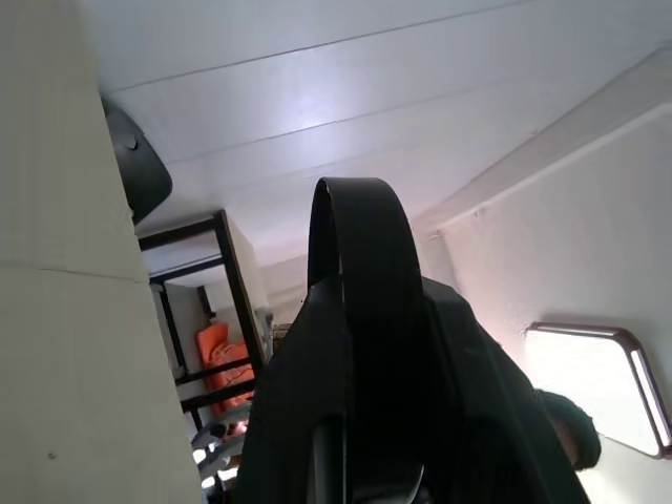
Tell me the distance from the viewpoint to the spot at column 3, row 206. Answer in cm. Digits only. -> 27.7
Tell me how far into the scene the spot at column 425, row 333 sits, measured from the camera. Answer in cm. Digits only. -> 7.4
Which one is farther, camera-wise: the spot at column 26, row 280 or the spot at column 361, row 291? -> spot at column 26, row 280
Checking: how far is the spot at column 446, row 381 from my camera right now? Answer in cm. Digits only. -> 6.3
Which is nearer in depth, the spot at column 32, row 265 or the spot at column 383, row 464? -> spot at column 383, row 464
